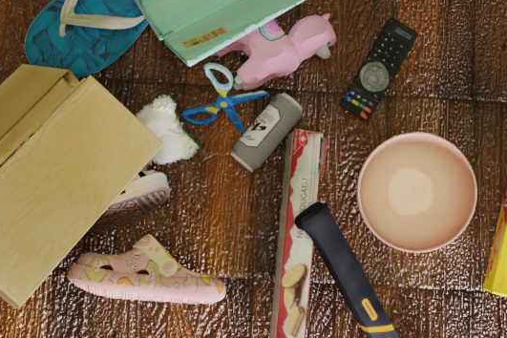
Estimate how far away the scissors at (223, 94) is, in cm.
113.6
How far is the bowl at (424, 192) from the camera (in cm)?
112.9
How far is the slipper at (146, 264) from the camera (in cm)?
109.2
